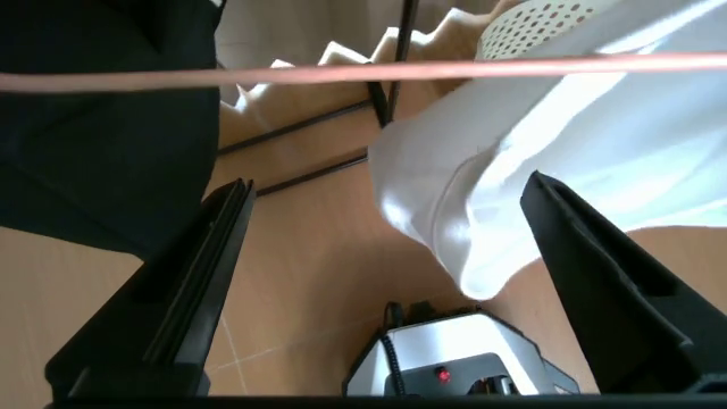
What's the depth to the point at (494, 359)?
0.864 m
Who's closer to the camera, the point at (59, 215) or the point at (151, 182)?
the point at (59, 215)
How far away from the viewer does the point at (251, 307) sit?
1.130 m
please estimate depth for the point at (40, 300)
1.145 m
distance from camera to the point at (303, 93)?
1.199 m
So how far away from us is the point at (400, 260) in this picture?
1.132 m
